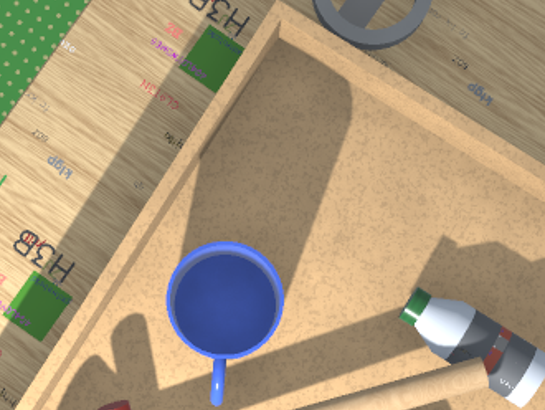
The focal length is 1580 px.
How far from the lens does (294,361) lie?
1.311m

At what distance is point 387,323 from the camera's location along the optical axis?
1317mm

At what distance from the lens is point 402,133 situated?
1.334 metres

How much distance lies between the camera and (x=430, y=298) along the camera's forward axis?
4.217ft

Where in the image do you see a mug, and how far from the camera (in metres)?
(225,305), 1.310 metres

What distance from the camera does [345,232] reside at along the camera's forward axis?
4.342ft
